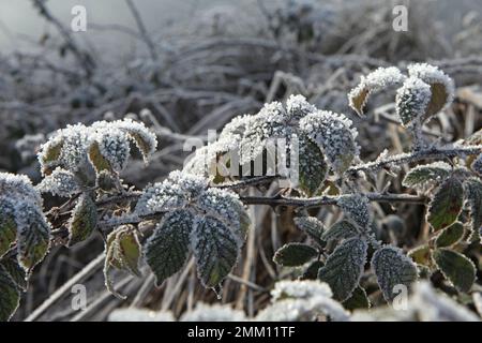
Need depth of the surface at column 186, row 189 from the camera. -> 72.5 centimetres
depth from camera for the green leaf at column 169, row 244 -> 69.9 centimetres
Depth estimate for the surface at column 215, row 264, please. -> 69.6 centimetres
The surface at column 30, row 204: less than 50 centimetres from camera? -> nope
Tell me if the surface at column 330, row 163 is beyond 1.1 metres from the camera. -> nope
